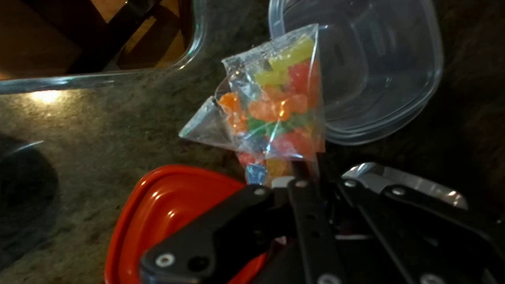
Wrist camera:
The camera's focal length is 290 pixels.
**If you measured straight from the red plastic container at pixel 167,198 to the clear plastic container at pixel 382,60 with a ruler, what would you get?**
11.0 inches.

